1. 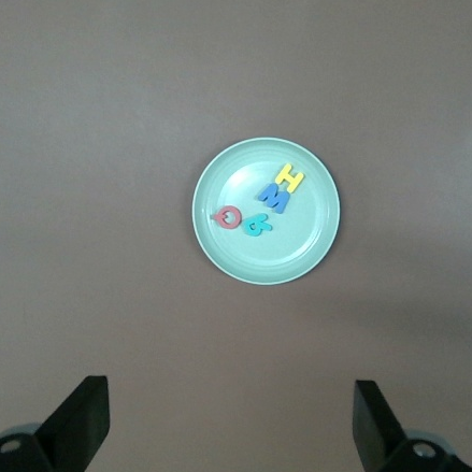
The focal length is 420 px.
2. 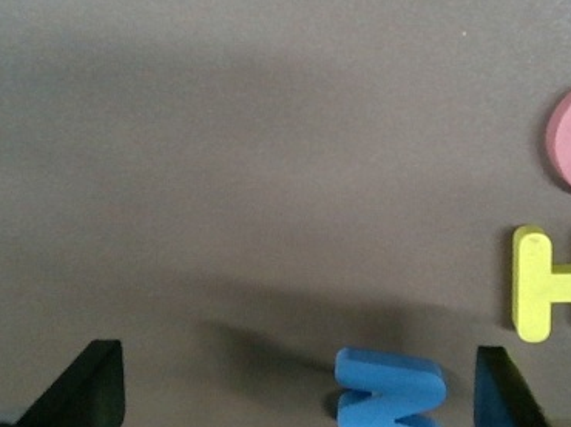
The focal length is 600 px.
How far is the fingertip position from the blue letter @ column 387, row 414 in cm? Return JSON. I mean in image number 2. {"result_cm": 2.6}
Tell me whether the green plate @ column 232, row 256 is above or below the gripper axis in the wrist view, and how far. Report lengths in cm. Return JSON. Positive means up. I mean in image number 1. {"up_cm": 0.6}
